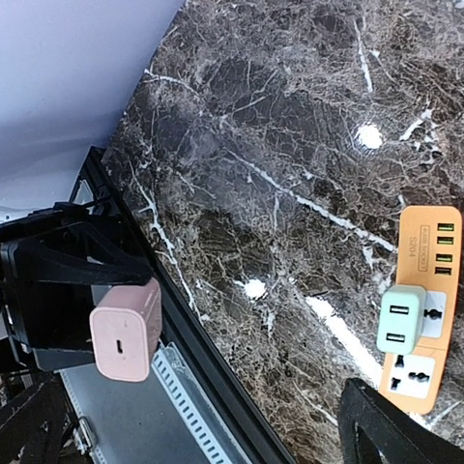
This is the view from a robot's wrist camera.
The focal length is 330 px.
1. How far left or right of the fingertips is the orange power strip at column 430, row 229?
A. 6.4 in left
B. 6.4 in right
B
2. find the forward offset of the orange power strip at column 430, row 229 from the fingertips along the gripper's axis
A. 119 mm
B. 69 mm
A
